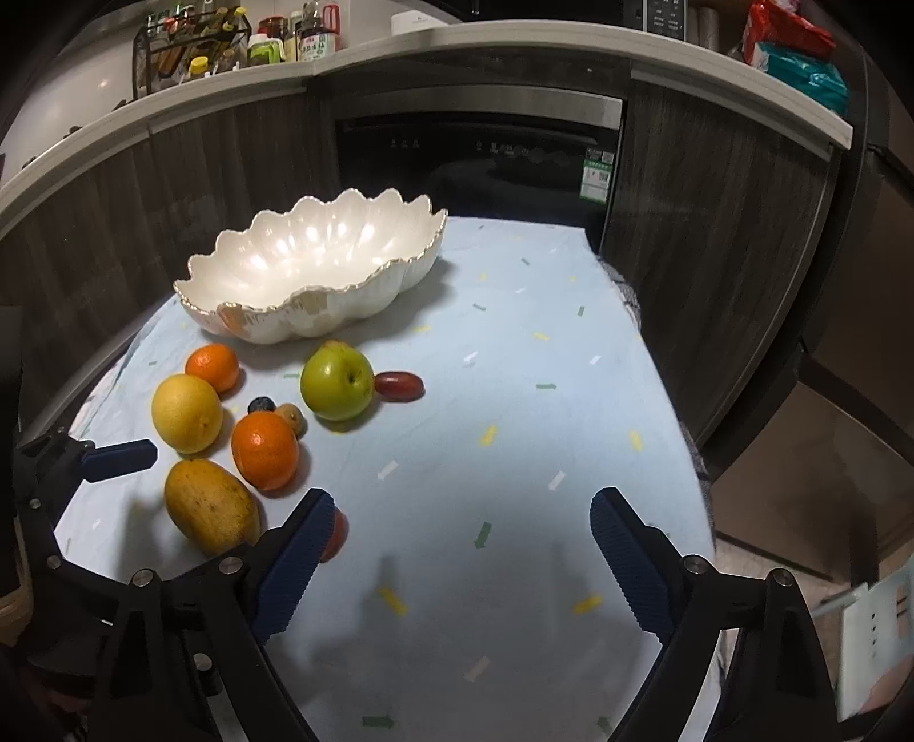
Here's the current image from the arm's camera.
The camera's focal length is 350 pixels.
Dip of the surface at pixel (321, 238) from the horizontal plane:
45 deg
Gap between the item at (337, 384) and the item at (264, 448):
2.3 cm
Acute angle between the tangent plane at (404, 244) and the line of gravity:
44 deg
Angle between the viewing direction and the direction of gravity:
48 deg
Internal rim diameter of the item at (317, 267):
26.8 cm
